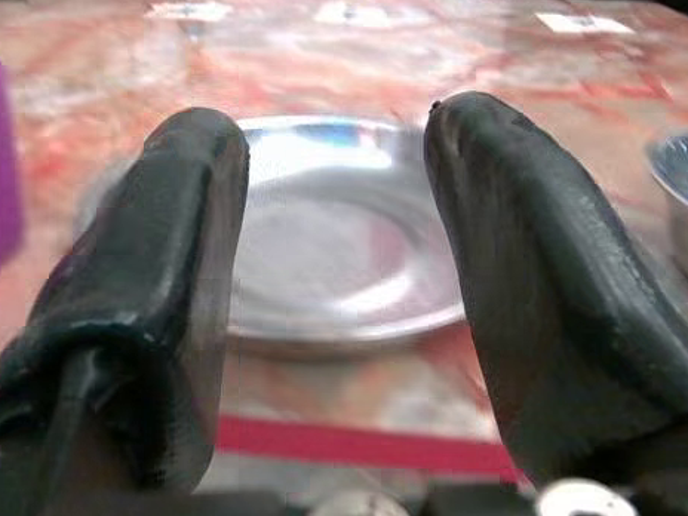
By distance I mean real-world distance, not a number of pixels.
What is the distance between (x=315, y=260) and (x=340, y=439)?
85mm

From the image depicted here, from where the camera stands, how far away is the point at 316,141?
0.321 m

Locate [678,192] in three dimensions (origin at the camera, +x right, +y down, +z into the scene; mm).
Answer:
(140, -28, 249)

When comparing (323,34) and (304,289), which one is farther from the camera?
(323,34)

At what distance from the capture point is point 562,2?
964 mm

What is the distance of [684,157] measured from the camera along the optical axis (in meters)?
0.269

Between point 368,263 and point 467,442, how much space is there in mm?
91

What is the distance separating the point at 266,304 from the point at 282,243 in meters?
0.045

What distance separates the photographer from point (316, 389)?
0.196m

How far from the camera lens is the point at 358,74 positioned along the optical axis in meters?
0.529

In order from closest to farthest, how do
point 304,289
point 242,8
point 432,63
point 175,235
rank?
point 175,235 → point 304,289 → point 432,63 → point 242,8

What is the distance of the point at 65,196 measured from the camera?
0.306 m

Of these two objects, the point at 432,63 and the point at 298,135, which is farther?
the point at 432,63

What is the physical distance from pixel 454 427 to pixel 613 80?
454 millimetres

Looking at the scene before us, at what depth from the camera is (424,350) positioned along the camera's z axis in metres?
0.214

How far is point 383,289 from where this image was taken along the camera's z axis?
0.237m

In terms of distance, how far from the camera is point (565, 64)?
58.1 centimetres

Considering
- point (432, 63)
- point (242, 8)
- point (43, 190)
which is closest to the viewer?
point (43, 190)

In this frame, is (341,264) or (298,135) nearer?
(341,264)

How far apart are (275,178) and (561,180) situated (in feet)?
0.837

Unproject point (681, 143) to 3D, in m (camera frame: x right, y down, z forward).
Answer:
(0.153, -0.053, 0.270)

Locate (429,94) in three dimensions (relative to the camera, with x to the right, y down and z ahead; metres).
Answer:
(0.069, -0.134, 0.481)

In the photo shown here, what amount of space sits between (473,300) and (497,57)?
57.6 centimetres
